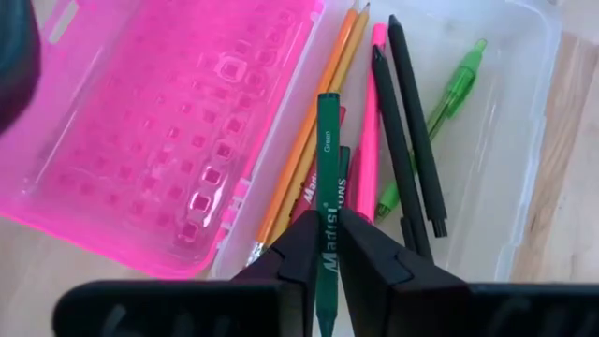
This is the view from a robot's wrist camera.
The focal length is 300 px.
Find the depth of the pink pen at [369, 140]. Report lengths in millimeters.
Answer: 177 millimeters
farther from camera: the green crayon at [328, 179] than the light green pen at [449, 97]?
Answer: no
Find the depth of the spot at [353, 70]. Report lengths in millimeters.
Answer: 195 millimeters
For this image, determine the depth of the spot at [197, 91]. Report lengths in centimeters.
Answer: 19.3 centimeters
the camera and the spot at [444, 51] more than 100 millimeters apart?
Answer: yes
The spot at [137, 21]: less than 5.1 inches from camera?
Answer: no
